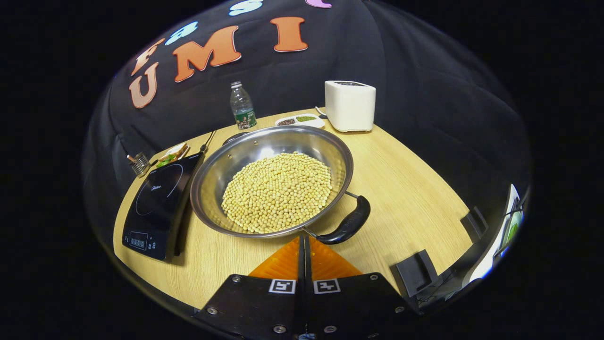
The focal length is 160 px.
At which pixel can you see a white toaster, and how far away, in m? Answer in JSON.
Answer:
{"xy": [350, 105], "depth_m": 0.369}

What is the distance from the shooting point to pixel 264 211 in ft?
0.76

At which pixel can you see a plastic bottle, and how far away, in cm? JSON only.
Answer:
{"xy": [242, 106], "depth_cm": 37.8}

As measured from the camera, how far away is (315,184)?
0.26m

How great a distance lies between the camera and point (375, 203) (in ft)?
0.76

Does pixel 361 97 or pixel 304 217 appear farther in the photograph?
pixel 361 97

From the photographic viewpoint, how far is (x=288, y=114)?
2.171ft

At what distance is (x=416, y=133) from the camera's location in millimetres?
619

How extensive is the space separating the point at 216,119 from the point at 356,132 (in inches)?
27.29

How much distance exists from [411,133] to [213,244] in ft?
3.17

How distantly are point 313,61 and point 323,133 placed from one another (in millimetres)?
642

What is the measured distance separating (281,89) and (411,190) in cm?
74.6

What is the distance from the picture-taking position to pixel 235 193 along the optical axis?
259 mm

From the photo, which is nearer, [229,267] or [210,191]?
[229,267]

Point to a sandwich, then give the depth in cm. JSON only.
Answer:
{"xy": [173, 153], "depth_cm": 43.9}

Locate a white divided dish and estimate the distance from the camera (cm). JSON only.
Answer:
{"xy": [300, 120], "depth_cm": 54.2}

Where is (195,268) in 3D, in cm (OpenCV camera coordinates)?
(-18.1, 18.2, 15.4)

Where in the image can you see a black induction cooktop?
[158, 203]

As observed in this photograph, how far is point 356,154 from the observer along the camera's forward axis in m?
0.35

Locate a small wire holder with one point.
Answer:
(139, 163)

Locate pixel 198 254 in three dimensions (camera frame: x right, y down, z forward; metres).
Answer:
(-0.180, 0.158, 0.179)

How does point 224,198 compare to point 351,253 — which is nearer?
point 351,253

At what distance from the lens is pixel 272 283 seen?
2.48 inches
